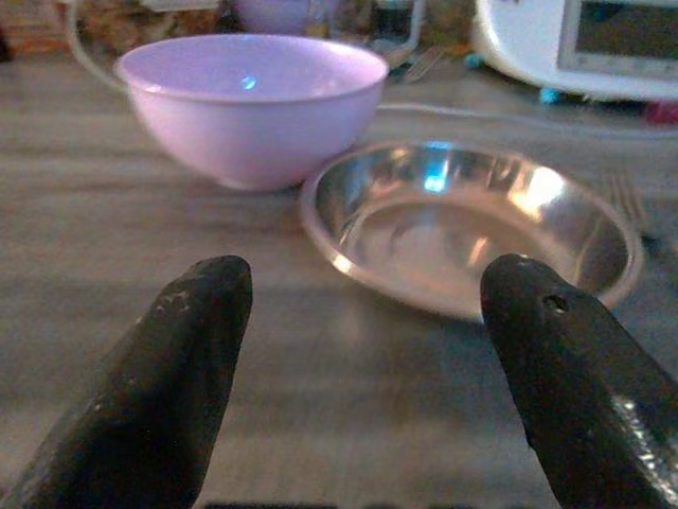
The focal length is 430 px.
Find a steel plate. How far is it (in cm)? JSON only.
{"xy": [471, 225], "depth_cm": 23.5}
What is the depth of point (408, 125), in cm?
37.3
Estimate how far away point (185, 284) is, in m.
0.080
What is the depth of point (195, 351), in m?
0.067
